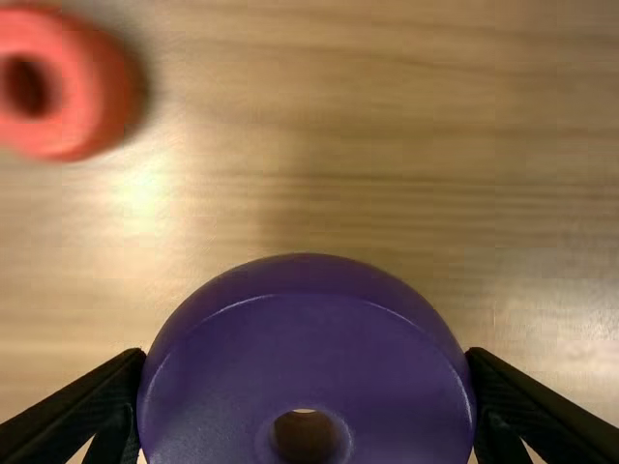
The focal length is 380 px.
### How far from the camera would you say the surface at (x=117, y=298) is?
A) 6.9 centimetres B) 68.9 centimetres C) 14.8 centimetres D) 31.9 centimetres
C

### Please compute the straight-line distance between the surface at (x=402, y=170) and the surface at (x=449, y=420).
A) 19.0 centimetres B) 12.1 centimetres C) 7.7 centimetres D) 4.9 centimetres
C

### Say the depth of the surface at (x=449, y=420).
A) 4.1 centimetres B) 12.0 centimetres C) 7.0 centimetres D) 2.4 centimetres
C

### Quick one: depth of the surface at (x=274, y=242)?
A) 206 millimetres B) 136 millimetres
B

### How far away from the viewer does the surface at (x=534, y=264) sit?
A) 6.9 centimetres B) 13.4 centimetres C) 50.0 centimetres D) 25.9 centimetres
B

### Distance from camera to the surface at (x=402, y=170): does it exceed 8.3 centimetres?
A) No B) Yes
B

